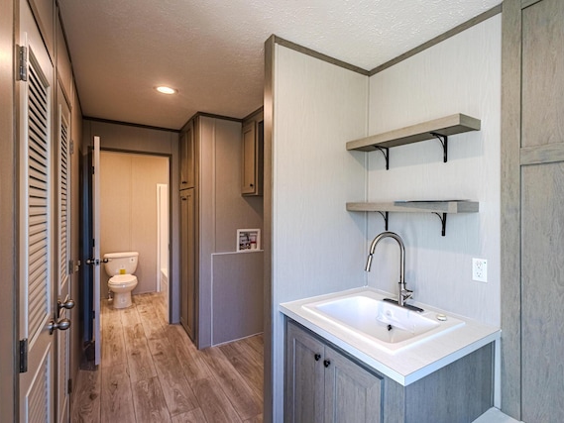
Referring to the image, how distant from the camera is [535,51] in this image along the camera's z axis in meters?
1.26

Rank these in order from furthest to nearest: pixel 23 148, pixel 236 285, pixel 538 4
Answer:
pixel 236 285 → pixel 538 4 → pixel 23 148

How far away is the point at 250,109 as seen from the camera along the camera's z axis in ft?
9.92

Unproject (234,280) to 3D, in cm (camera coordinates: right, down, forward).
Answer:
(-50, 74, 332)

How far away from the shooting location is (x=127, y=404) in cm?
230

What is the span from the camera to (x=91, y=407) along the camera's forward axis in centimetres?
226

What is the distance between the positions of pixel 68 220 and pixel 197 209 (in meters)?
1.23

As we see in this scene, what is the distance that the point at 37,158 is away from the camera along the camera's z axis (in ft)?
3.84

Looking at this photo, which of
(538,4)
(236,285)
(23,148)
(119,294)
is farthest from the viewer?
(119,294)

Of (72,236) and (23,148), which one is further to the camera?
(72,236)

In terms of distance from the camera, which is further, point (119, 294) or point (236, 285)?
point (119, 294)

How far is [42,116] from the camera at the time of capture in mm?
1229

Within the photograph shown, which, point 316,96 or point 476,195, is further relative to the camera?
point 316,96

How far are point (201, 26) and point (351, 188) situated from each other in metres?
1.26

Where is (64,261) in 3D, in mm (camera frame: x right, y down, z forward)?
(-1266, 291, 1869)

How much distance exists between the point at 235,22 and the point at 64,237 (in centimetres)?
155

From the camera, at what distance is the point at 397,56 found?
1.88 meters

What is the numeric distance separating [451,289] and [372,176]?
841 mm

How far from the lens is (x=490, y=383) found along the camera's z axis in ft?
4.45

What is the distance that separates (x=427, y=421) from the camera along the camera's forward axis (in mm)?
1099

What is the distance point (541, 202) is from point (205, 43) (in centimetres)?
188

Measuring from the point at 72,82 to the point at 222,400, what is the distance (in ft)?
8.38

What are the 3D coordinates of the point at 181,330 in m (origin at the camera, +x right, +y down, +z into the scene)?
(-1.15, 1.38, 3.64)
